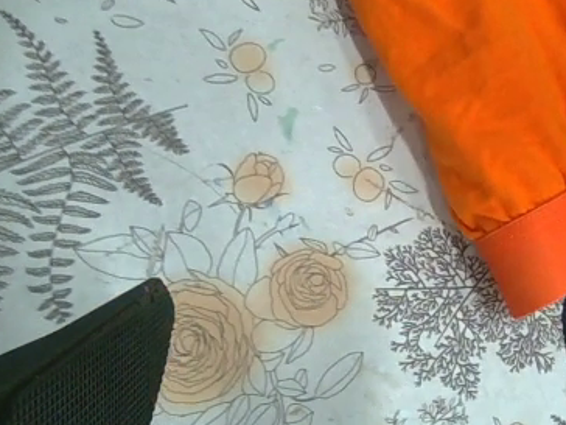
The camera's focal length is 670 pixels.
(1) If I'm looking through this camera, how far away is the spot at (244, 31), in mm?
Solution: 240 mm
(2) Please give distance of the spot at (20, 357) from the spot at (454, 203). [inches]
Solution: 6.1 in
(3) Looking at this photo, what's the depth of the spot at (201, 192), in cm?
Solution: 22.4 cm
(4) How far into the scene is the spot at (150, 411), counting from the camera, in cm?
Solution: 14.2 cm
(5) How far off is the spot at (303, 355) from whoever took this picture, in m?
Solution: 0.218 m
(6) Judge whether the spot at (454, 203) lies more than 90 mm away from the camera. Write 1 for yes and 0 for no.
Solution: 1
